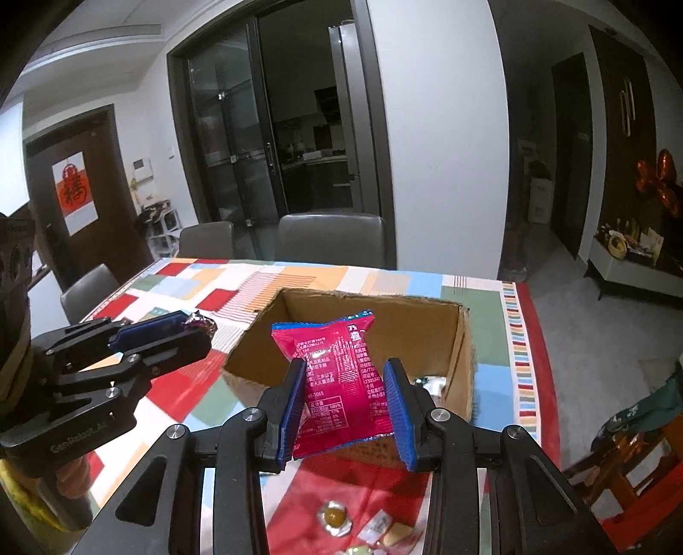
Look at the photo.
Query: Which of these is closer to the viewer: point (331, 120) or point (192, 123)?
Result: point (192, 123)
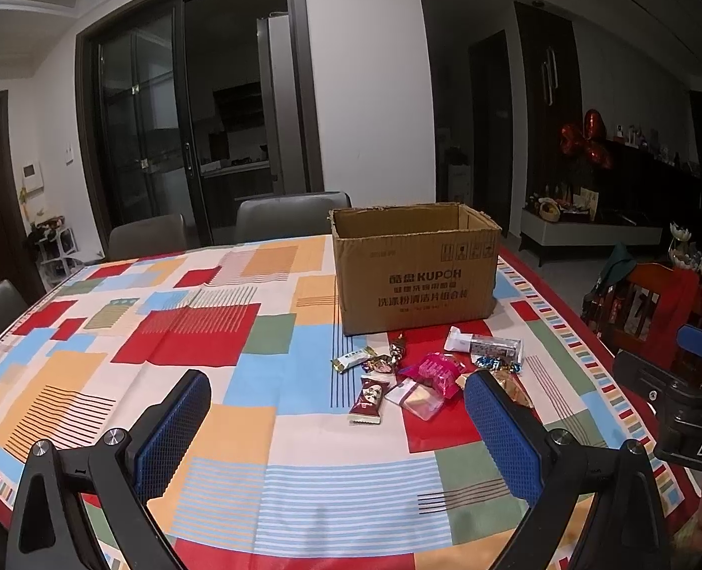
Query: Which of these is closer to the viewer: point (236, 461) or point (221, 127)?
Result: point (236, 461)
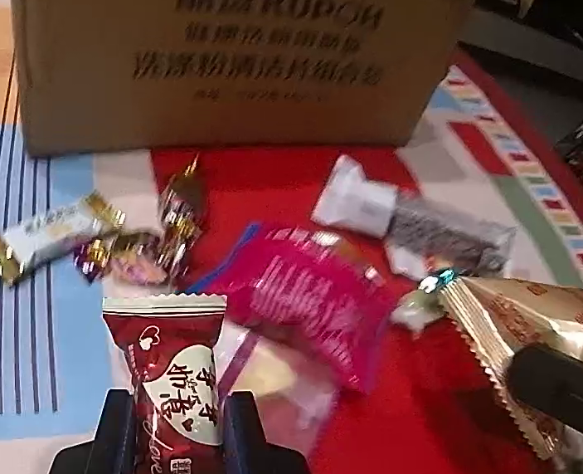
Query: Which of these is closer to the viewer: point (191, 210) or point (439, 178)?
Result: point (191, 210)
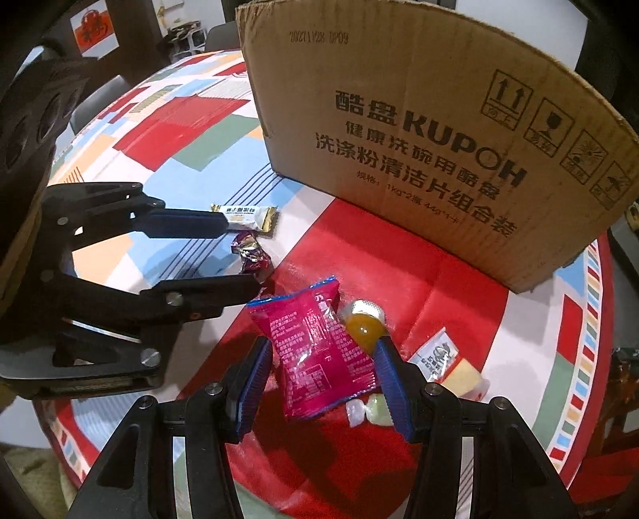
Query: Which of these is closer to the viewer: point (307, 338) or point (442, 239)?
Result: point (307, 338)
